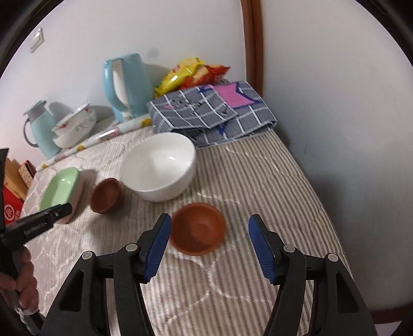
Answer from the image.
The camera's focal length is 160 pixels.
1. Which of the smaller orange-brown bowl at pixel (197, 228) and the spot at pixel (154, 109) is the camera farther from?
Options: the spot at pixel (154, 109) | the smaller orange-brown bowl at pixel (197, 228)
the spot at pixel (154, 109)
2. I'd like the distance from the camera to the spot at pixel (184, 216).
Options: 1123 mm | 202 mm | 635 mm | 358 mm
202 mm
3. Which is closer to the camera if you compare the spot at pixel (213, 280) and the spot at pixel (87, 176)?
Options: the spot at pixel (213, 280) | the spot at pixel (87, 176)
the spot at pixel (213, 280)
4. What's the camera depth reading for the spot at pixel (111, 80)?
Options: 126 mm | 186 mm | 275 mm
275 mm
